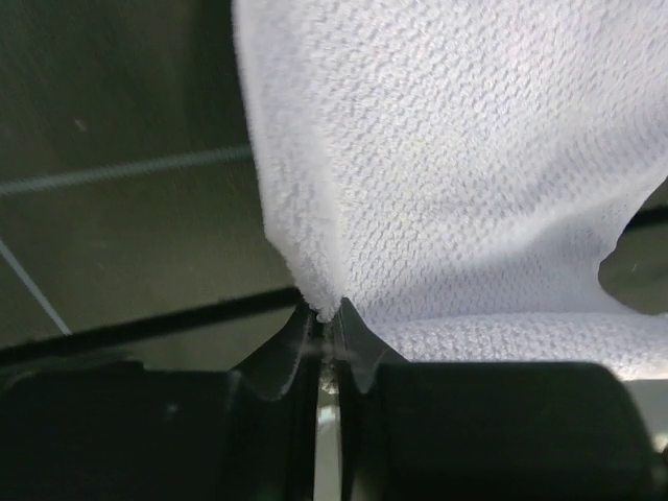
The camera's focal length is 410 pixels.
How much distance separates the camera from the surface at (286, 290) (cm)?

19.6 cm

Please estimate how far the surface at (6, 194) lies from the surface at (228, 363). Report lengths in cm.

12.8 cm

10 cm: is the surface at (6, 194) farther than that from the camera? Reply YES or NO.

YES

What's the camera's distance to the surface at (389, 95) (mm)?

120 mm

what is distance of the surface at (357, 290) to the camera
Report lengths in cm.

14.7 cm

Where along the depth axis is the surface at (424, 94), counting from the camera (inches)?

4.8 in

